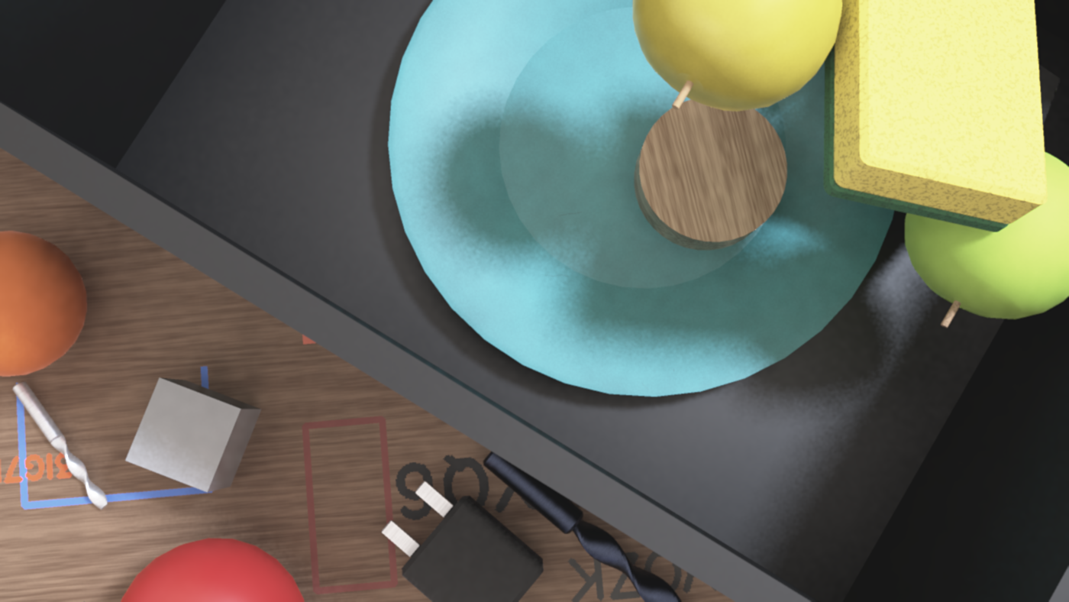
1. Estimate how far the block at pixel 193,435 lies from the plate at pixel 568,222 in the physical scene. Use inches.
Approximately 7.3 in.
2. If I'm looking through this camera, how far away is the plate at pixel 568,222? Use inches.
It's about 20.2 in away.
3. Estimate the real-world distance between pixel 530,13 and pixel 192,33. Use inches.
Estimated: 6.0 in.
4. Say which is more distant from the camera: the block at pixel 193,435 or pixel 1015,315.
The block at pixel 193,435 is the farther one.
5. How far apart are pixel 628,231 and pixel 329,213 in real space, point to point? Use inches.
Close to 5.3 in.
